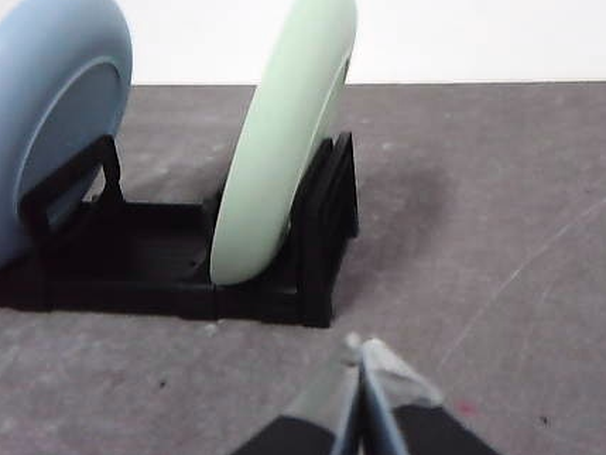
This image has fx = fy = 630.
Give the pixel coordinates of a rack.
(324, 236)
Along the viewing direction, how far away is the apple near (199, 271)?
I can't find the apple in this picture.
Tell me the distance from the viewpoint to the spot at pixel (101, 218).
around 477 millimeters
